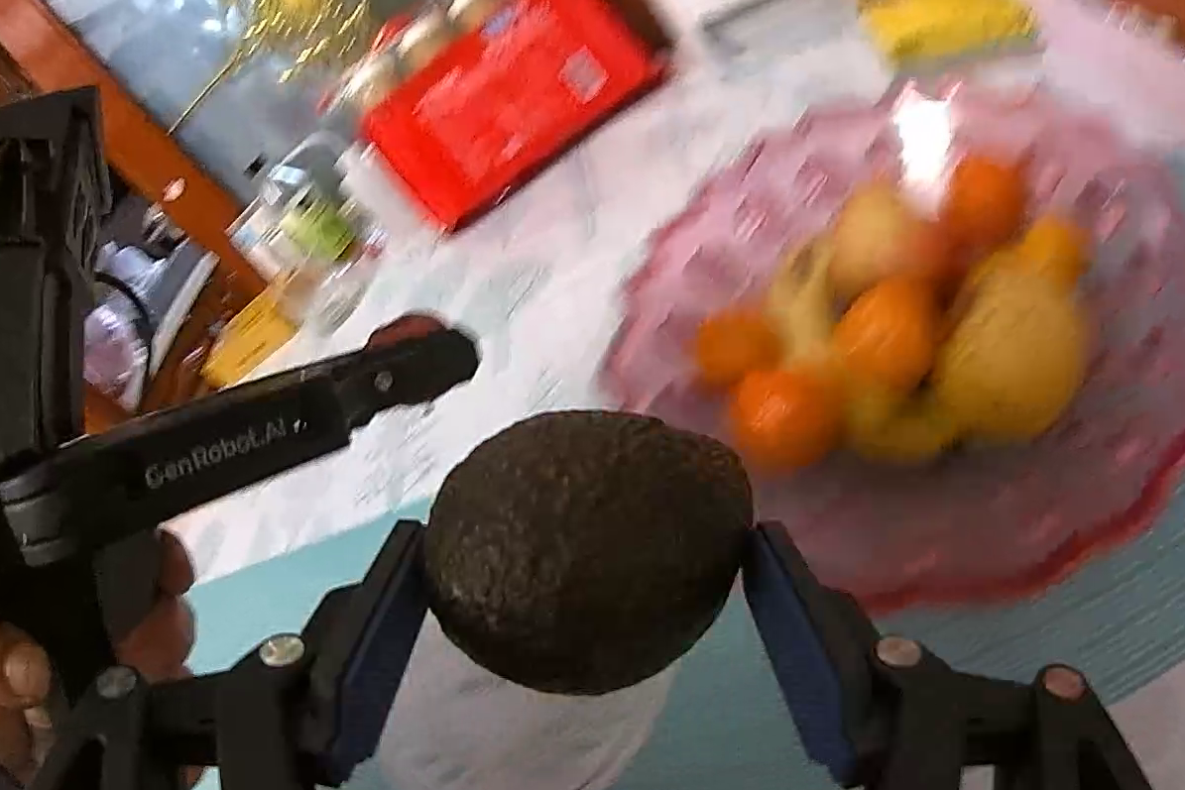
Would a stick that only spans the distance from the camera to the red pack be long enough to touch the yellow mottled fruit @ 1012,362 from the camera? Yes
Going left to right through the image, is the dark avocado the first of the dark avocado and the yellow mottled fruit @ 1012,362 you would count? Yes
Is the dark avocado less likely than the red pack to fit entirely within the robot hand? No
With only the camera's flash as light, would the dark avocado receive more flash light than the red pack? Yes
If this photo were mirrored by mistake, on which side of the yellow mottled fruit @ 1012,362 would the dark avocado appear, right or left? Right
